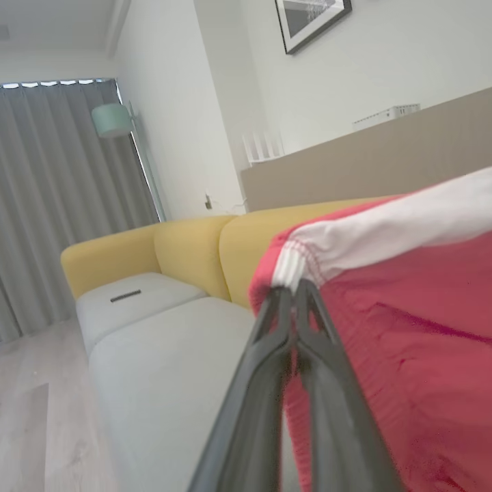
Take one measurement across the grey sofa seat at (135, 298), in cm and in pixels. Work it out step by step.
Physical size ~ 52.7 cm
Edge pixels: (81, 326), (175, 279)
Apparent size = sqrt((175 - 81)**2 + (326 - 279)**2) = 105 px
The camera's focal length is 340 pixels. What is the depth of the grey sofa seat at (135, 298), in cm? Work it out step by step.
Depth = focal length * physical size / apparent size = 340 * 52.7 / 105 = 170.6 cm
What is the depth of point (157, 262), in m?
2.594
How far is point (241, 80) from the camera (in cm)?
180.3
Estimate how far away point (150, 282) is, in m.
1.993
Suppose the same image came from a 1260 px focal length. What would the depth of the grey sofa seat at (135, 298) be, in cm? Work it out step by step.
Depth = focal length * physical size / apparent size = 1260 * 52.7 / 105 = 632.4 cm
